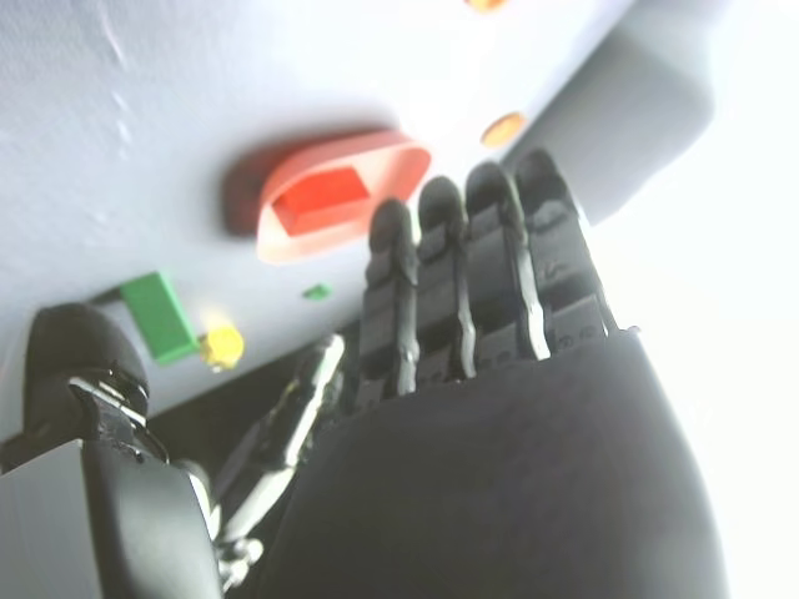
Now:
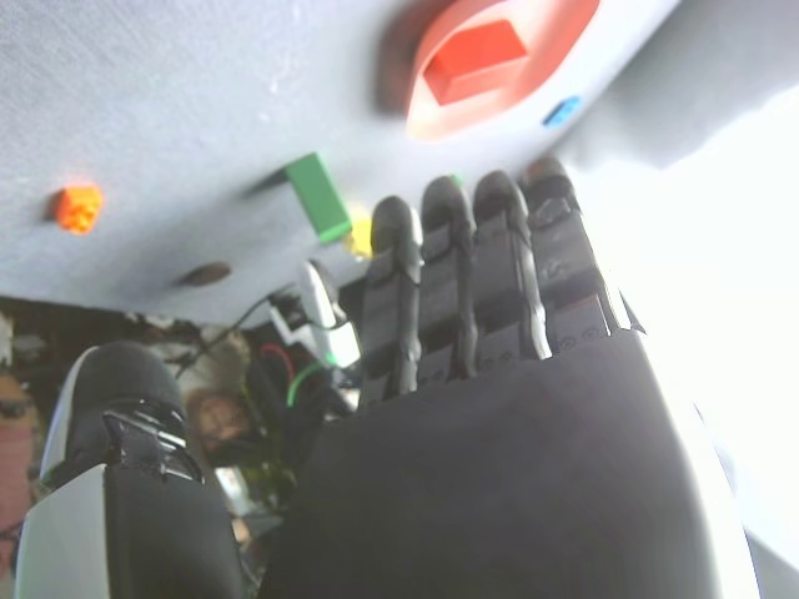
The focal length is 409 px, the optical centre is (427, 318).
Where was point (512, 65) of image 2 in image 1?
[357, 205]
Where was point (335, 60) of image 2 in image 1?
[173, 194]
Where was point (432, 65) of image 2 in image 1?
[280, 200]
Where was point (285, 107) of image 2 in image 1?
[115, 233]
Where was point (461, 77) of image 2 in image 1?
[307, 214]
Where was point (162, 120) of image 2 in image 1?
out of view
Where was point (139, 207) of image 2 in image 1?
out of view
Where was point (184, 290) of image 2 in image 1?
out of view
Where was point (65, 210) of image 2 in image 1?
out of view
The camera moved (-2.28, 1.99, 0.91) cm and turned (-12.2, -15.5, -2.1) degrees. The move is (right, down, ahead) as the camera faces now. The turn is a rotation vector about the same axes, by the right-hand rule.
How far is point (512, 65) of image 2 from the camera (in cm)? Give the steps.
Same point in image 1: (357, 205)
Lens distortion: small
With the camera's turn undone = (357, 205) rotated by (12.2, 15.5, 2.1) degrees = (474, 104)
Shift in y = 104 - 65 = 39 px
Pixels from centre = 104 - 318 = -214 px
Depth = (focal length × move down - pixels from centre × move ahead) / shift = (409 × 1.99 - (-214) × 0.91) / 39 = (813.91 - (-194.74)) / 39 = 1008.65 / 39 = 25.9 cm
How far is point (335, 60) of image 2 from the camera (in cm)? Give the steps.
Same point in image 1: (173, 194)
Lens distortion: small
With the camera's turn undone = (173, 194) rotated by (12.2, 15.5, 2.1) degrees = (298, 105)
Shift in y = 105 - 60 = 45 px
Pixels from centre = 105 - 318 = -213 px
Depth = (focal length × move down - pixels from centre × move ahead) / shift = (409 × 1.99 - (-213) × 0.91) / 45 = (813.91 - (-193.83)) / 45 = 1007.74 / 45 = 22.4 cm
